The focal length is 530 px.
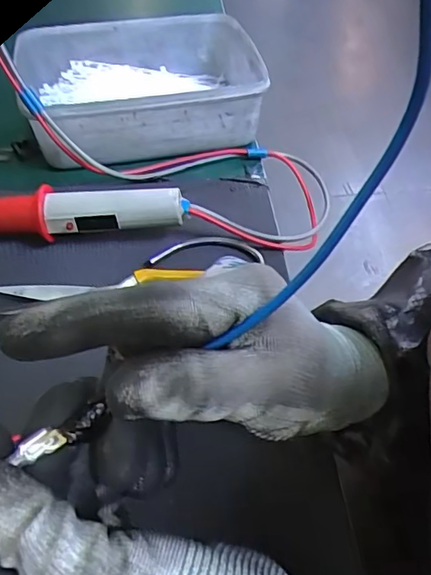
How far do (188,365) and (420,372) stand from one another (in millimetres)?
126

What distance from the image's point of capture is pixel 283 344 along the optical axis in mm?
206

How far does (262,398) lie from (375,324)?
90 mm

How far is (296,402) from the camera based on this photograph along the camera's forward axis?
20.5 cm

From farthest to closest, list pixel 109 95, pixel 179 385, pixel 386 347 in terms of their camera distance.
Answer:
pixel 109 95 → pixel 386 347 → pixel 179 385

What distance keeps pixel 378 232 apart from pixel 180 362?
4.751 feet

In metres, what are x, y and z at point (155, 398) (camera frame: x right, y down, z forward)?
(-0.022, 0.040, 0.193)

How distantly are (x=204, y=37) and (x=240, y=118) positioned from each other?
14.1 centimetres

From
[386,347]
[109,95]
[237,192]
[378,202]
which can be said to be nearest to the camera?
[386,347]

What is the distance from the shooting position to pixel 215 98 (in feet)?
1.547

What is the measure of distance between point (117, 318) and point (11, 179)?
1.176ft

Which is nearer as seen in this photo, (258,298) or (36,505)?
(36,505)

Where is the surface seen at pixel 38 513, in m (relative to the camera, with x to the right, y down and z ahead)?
(-0.057, 0.073, 0.172)

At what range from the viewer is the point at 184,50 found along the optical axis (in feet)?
1.942

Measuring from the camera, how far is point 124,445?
20.2 centimetres

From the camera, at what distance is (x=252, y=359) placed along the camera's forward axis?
20.2 centimetres

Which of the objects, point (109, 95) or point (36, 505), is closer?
point (36, 505)

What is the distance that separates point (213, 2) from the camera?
1.587m

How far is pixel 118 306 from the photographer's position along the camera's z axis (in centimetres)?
19.0

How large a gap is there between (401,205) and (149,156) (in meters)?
1.254

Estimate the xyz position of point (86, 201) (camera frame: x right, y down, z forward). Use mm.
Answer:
(-100, -67, 415)

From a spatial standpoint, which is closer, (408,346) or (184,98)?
(408,346)

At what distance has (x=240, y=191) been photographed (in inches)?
19.04
